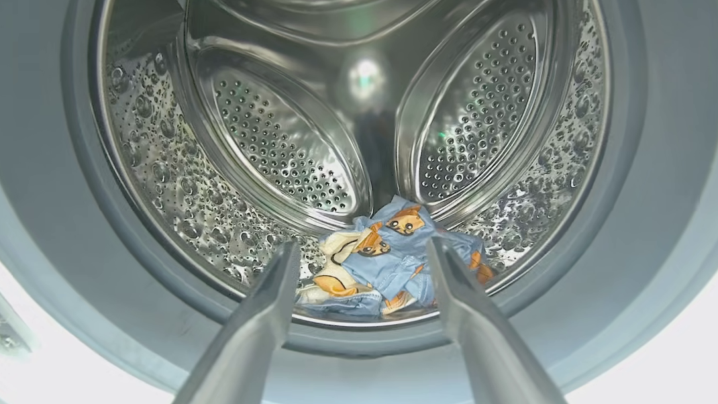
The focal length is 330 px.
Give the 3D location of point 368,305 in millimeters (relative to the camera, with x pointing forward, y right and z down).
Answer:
(305, 9, 96)

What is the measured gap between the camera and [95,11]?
16.5cm

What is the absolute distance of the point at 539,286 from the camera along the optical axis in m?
0.22

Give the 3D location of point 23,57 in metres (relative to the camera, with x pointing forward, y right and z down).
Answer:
(0.127, -0.136, -0.059)

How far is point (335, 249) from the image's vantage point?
13.54 inches

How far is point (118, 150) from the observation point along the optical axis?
0.21 metres

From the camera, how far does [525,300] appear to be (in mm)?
228

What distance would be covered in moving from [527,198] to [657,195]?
0.25m

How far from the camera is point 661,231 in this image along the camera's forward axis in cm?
14.8

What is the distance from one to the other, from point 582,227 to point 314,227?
15.13 inches

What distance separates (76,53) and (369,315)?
0.898 ft

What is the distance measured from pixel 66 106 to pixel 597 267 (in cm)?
29.4

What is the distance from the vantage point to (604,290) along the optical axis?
0.570ft

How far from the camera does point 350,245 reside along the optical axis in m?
0.34
